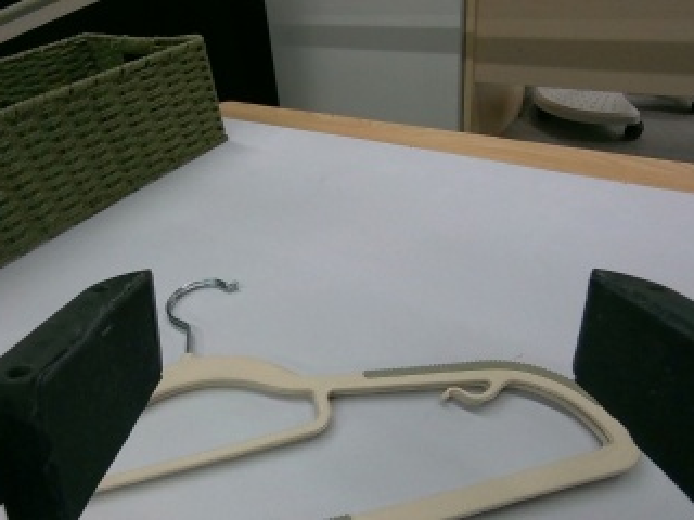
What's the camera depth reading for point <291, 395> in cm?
From the viewpoint of this photo, point <291, 395> is 26.4 centimetres away.
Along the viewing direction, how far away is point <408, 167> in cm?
The distance from the camera to point <408, 167> is 46.4 centimetres.
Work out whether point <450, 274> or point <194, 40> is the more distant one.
Between point <450, 274> and point <194, 40>, the object deeper in the scene is point <194, 40>.
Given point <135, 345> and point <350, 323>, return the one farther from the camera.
Looking at point <135, 345> and point <350, 323>, the one further back is point <350, 323>.
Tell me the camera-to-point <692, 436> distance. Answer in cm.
From where the picture was taken, point <692, 436> is about 7.2 centimetres away.
